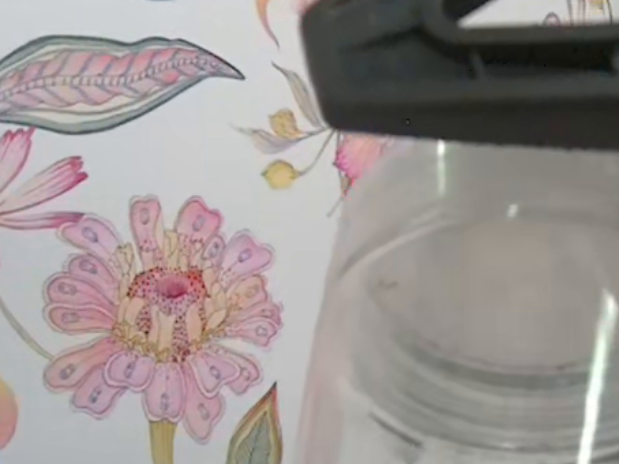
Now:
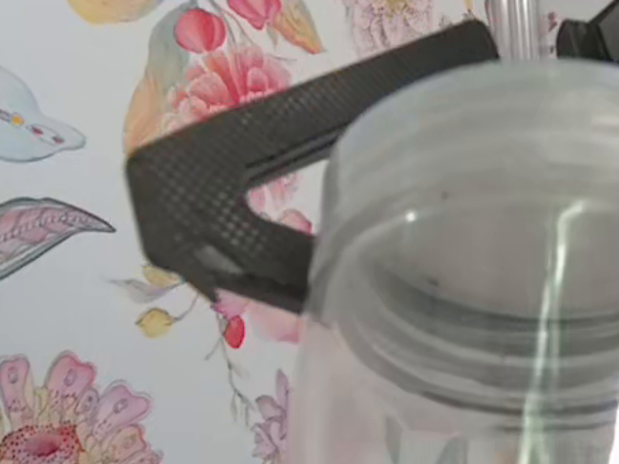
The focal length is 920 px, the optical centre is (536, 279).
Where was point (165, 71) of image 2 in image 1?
out of view
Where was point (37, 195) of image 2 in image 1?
[171, 35]
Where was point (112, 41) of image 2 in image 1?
out of view
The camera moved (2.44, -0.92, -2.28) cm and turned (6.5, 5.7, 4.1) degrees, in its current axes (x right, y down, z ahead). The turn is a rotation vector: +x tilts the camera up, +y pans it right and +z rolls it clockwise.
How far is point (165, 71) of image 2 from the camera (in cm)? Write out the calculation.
Same point in image 1: out of view, so can't triangulate
Depth: about 64.3 cm
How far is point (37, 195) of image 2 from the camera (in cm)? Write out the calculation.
Same point in image 1: (171, 35)
Lens distortion: small, but non-square pixels can throw off triangulation
Depth: about 57.2 cm
